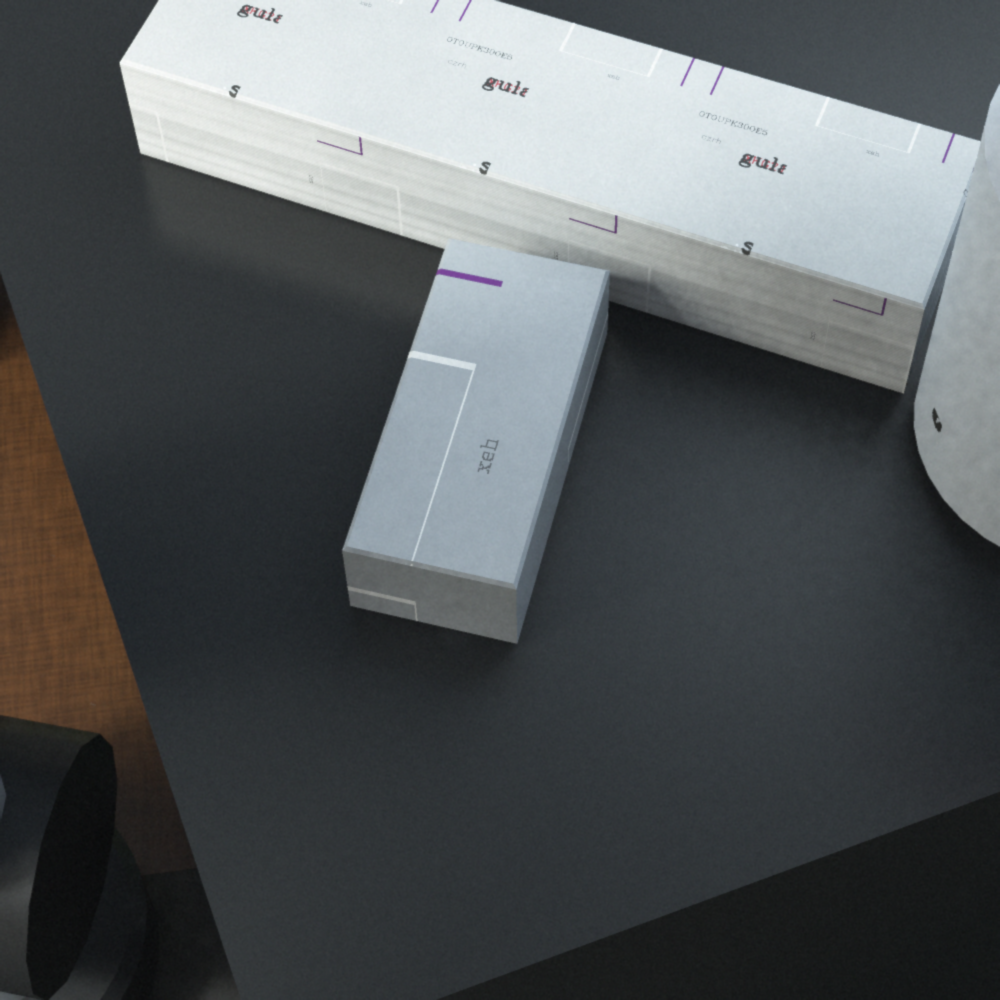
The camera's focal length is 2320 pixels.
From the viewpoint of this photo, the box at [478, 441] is four hundred ninety-two millimetres away.
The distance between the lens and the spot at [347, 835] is four hundred seventy-four millimetres.
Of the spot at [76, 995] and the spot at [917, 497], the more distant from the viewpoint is the spot at [76, 995].
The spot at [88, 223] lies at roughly five hundred fifty-five millimetres from the camera.
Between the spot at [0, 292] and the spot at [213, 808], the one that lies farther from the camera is the spot at [0, 292].
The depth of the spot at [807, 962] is five hundred twenty-eight millimetres.
